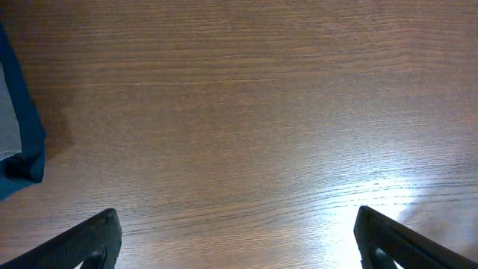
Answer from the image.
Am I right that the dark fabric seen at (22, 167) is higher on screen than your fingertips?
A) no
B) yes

B) yes

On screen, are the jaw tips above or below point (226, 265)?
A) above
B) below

A) above

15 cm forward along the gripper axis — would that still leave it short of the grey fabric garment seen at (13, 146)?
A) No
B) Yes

A) No

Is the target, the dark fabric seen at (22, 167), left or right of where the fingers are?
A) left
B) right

A) left

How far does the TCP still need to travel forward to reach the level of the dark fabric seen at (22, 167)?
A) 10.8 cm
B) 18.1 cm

A) 10.8 cm

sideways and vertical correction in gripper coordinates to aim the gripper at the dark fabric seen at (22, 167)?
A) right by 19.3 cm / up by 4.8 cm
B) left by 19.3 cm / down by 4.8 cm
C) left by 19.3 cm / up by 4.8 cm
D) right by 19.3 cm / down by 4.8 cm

B) left by 19.3 cm / down by 4.8 cm

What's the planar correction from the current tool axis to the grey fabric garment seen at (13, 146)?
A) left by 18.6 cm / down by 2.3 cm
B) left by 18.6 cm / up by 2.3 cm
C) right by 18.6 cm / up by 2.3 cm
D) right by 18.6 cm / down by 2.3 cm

A) left by 18.6 cm / down by 2.3 cm

